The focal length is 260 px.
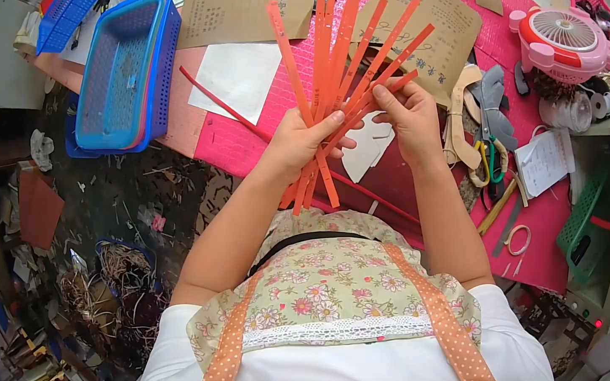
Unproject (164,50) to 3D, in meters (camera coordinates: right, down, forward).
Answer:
(-0.340, -0.314, 0.476)

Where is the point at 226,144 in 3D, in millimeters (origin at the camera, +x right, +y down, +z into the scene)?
(-177, -99, 555)

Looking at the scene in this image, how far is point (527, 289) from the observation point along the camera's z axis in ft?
3.86

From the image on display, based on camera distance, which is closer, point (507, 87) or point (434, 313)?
point (434, 313)

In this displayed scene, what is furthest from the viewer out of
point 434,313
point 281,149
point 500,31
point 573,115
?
point 500,31

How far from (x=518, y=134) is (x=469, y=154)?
0.21 metres

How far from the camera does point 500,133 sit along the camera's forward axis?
43.2 centimetres

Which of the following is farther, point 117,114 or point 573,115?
point 117,114

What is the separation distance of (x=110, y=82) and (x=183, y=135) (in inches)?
11.67

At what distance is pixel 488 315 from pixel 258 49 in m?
0.62

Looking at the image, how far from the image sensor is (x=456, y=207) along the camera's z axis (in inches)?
11.05

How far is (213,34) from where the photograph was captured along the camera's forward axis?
503 mm

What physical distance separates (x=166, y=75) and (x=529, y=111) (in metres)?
0.91

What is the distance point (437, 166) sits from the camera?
0.28m

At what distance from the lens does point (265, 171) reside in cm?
29.2

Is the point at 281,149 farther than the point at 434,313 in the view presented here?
Yes

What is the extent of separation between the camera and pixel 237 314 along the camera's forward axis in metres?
0.21

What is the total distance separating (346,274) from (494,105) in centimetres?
49.5

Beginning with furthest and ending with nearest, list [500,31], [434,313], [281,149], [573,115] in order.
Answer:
[500,31] → [573,115] → [281,149] → [434,313]

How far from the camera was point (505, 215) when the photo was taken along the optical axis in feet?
1.66

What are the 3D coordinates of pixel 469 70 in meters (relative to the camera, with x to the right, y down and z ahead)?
(0.348, -0.253, 0.424)

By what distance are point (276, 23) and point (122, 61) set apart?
21.72 inches

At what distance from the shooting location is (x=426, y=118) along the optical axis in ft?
0.88
